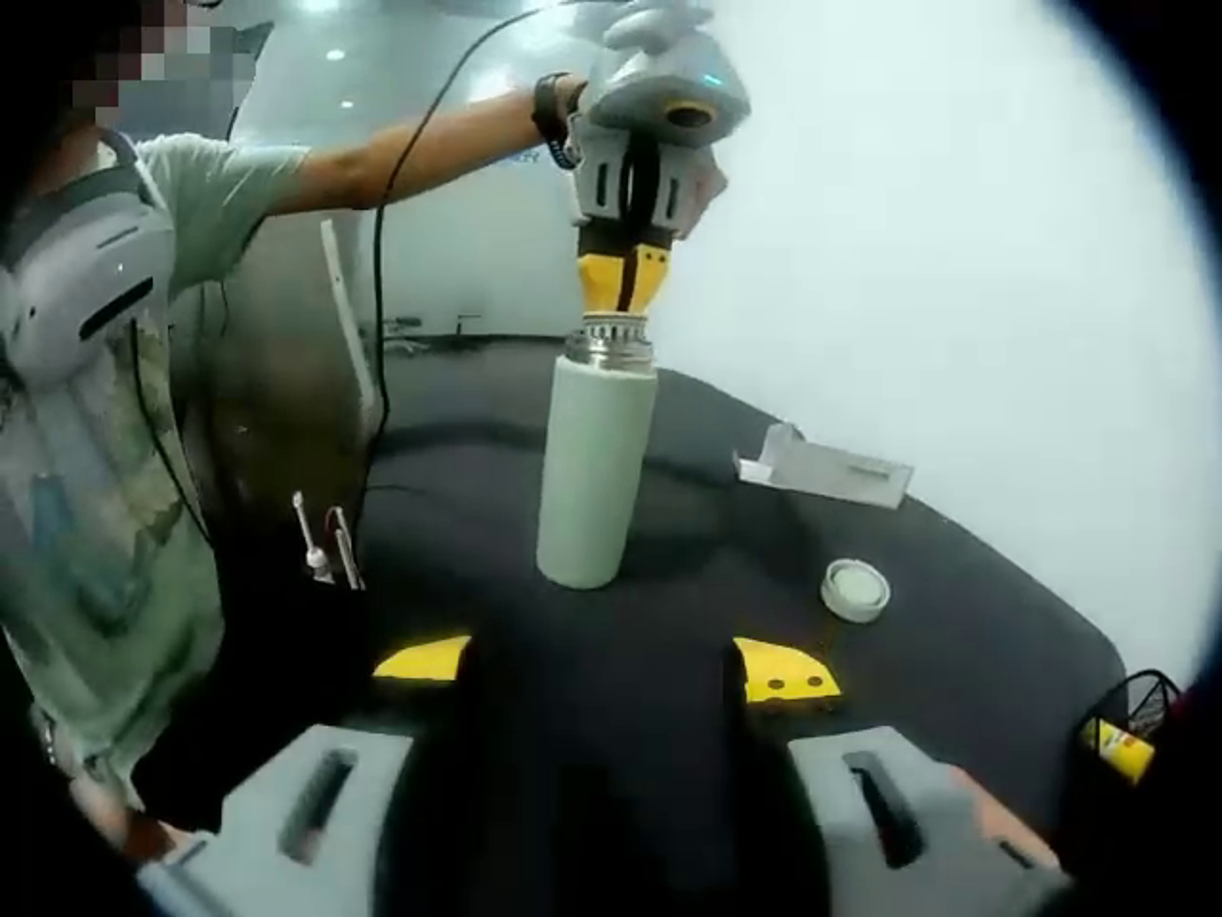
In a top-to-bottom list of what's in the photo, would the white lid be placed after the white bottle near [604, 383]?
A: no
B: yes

B

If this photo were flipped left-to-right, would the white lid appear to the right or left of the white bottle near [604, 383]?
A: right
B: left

B

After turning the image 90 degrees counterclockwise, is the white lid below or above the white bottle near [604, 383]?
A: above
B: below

A

